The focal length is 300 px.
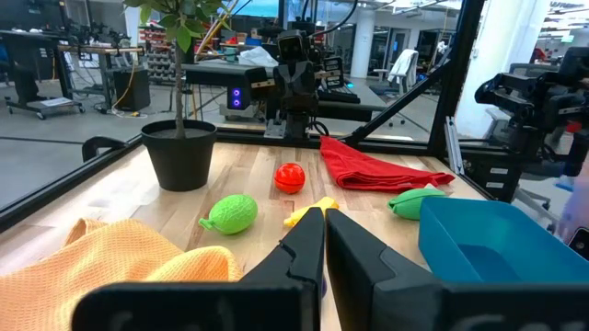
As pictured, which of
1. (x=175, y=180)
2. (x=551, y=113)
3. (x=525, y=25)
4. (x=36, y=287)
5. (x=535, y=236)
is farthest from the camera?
(x=525, y=25)

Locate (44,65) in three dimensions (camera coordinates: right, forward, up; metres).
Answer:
(-2.962, 3.459, 1.205)

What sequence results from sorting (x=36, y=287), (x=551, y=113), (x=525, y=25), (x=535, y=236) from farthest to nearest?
(x=525, y=25) → (x=551, y=113) → (x=535, y=236) → (x=36, y=287)

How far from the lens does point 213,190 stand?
0.513 metres

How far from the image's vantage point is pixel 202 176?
0.517m

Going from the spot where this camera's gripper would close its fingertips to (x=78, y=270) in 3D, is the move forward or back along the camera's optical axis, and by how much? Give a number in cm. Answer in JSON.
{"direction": "forward", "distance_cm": 18.2}

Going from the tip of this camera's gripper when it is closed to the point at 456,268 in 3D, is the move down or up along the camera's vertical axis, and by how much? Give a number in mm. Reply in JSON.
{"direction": "down", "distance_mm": 85}

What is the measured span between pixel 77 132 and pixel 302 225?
3636 millimetres

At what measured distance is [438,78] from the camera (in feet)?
2.290

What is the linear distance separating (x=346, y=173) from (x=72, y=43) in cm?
404.1

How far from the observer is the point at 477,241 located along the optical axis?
0.418 m

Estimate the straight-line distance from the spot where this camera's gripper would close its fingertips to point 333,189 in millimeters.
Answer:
446

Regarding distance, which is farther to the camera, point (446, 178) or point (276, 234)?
point (446, 178)

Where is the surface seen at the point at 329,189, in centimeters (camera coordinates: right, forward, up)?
(5.9, 55.0, -4.0)

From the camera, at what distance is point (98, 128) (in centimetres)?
312.3

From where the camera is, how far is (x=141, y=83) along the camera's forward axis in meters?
3.629

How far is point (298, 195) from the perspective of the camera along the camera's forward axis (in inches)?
20.60

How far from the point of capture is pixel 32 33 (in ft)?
10.502

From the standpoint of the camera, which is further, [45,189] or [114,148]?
[114,148]

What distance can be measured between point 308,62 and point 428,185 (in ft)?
1.047

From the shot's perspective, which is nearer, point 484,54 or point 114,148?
point 114,148

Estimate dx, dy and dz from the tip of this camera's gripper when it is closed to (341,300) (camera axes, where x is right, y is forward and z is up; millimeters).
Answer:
(2, -30, -16)

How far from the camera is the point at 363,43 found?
160.67 inches

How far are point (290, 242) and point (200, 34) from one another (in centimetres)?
45.4

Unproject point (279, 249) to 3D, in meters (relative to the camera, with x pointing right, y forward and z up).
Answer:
(-0.004, 0.073, -0.020)

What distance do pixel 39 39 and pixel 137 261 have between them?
13.780 ft

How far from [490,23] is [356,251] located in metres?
4.156
